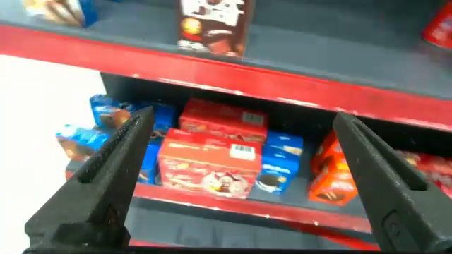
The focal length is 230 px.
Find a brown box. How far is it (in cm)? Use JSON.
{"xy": [214, 20], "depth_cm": 28.4}
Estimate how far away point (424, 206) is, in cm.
7.0
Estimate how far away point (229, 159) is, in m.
0.548
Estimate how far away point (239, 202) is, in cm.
65.3
